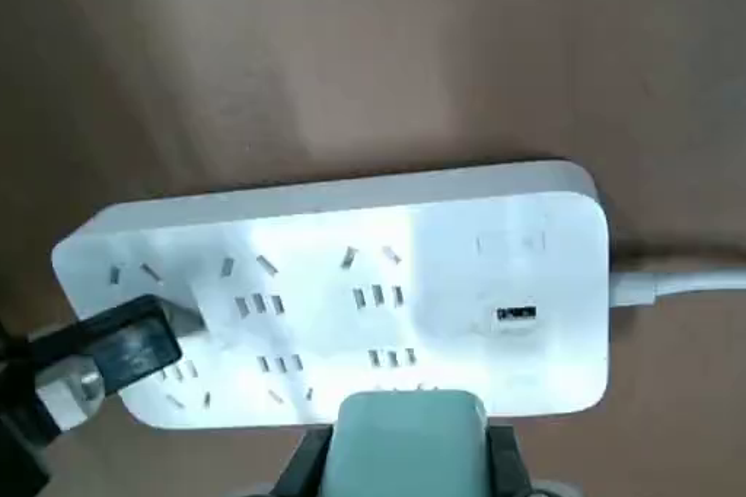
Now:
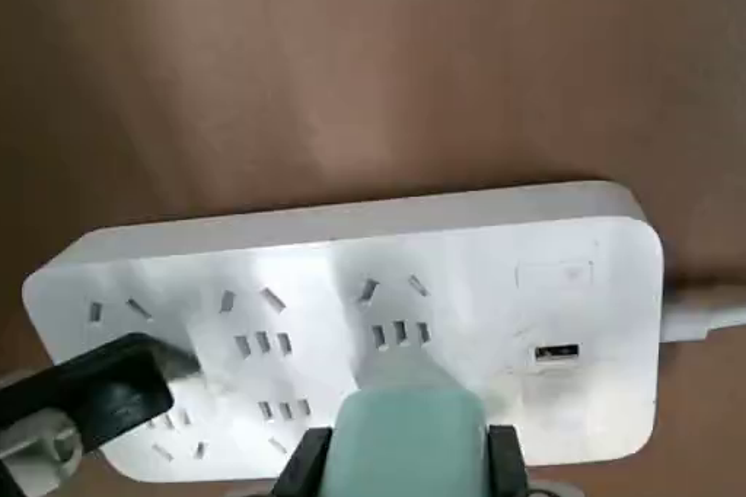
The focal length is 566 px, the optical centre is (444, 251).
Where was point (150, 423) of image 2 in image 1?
[162, 373]
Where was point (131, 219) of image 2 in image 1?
[144, 194]
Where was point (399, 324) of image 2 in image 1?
[377, 287]
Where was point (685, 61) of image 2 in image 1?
[632, 53]
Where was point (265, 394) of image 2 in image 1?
[262, 349]
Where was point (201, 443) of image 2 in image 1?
[208, 394]
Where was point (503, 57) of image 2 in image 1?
[468, 50]
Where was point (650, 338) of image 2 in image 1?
[600, 303]
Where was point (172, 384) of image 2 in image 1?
[180, 339]
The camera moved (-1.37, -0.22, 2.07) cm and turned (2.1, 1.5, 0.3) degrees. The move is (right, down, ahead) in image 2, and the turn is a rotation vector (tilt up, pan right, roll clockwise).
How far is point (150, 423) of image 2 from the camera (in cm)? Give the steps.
In image 1: (162, 373)
Lens distortion: small
Corrected for the turn = (162, 373) rotated by (-2.1, -1.5, -0.3) degrees = (141, 398)
Parallax in y = 398 - 423 = -25 px
Pixels from centre = 398 - 251 = 147 px
Depth = (focal length * move down - pixels from centre * move ahead) / parallax = (566 * (-0.22) - 147 * 2.07) / (-25) = (-124.52 - 304.29) / (-25) = -428.81 / (-25) = 17.2 cm
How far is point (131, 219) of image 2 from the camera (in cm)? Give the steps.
In image 1: (144, 194)
Lens distortion: small
Corrected for the turn = (144, 194) rotated by (-2.1, -1.5, -0.3) degrees = (125, 216)
Parallax in x = 125 - 131 = -6 px, too small to triangulate
Estimated depth ≈ 17.8 cm
